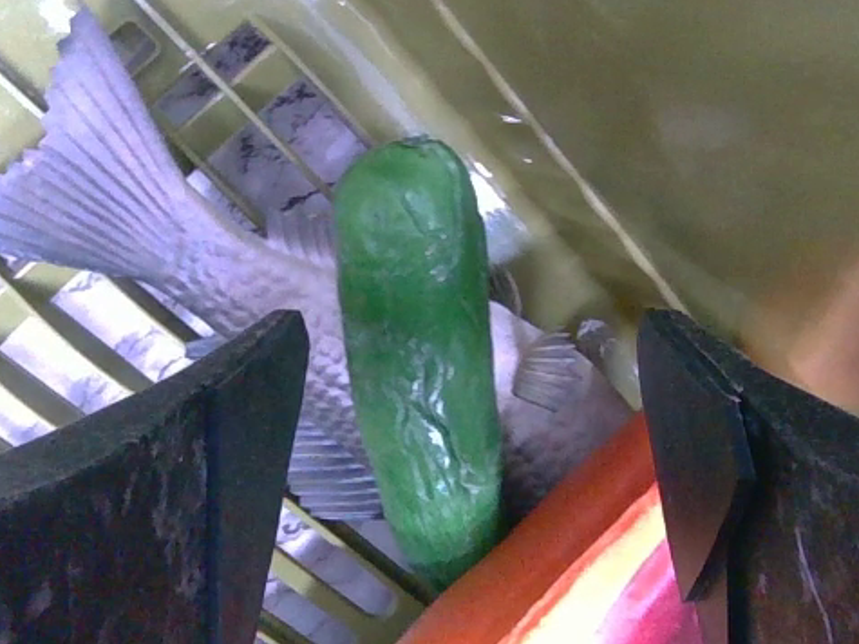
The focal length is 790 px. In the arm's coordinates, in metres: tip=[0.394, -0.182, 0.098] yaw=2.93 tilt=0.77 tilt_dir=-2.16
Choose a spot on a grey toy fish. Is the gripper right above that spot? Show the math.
Grey toy fish: pixel (91, 205)
Going straight down, the gripper lands at: (460, 313)
Error right in the picture ≈ -0.071 m
Error up in the picture ≈ 0.021 m
Picture right, in the arm's axes = (cos(yaw), sin(yaw)) = (cos(2.93), sin(2.93)) = (-0.978, 0.210)
Picture up, in the arm's axes = (-sin(yaw), cos(yaw)) = (-0.210, -0.978)
Move = error right × picture right + error up × picture up = -0.071 × (-0.978, 0.210) + 0.021 × (-0.210, -0.978) = (0.065, -0.035) m
New position = tip + move = (0.394, -0.182) + (0.065, -0.035) = (0.459, -0.217) m
Length of the move = √(0.065² + (-0.035)²) = 0.074 m
Lined up (within 0.02 m)? 0.074 ≥ 0.02, so no
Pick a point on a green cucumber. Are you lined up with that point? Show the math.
Green cucumber: pixel (405, 205)
Going straight down, the gripper lands at: (460, 313)
Error right in the picture ≈ -0.010 m
Error up in the picture ≈ 0.022 m
Picture right, in the arm's axes = (cos(yaw), sin(yaw)) = (cos(2.93), sin(2.93)) = (-0.978, 0.210)
Picture up, in the arm's axes = (-sin(yaw), cos(yaw)) = (-0.210, -0.978)
Move = error right × picture right + error up × picture up = -0.010 × (-0.978, 0.210) + 0.022 × (-0.210, -0.978) = (0.005, -0.024) m
New position = tip + move = (0.394, -0.182) + (0.005, -0.024) = (0.399, -0.206) m
Length of the move = √(0.005² + (-0.024)²) = 0.025 m
Lined up (within 0.02 m)? 0.025 ≥ 0.02, so no
